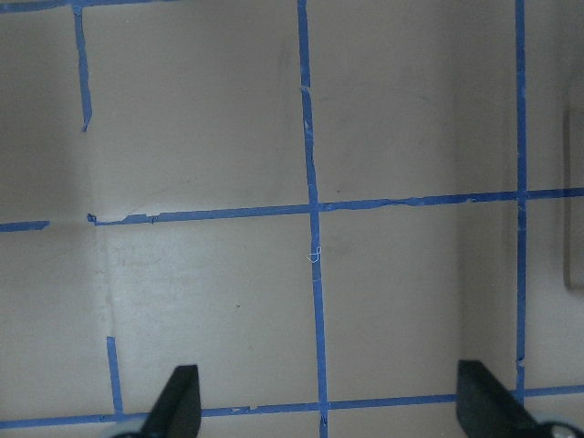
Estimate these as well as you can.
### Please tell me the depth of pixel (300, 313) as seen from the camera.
496 millimeters

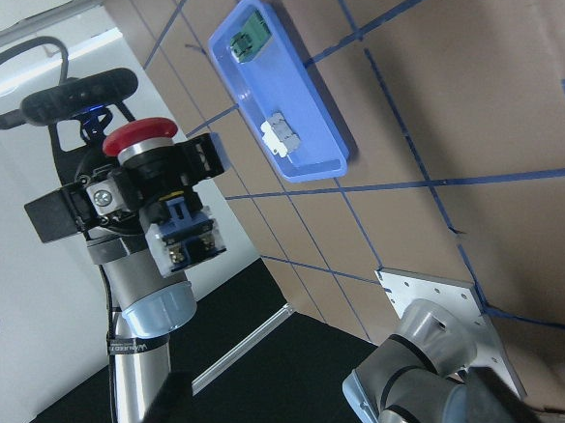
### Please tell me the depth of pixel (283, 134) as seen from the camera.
889 millimeters

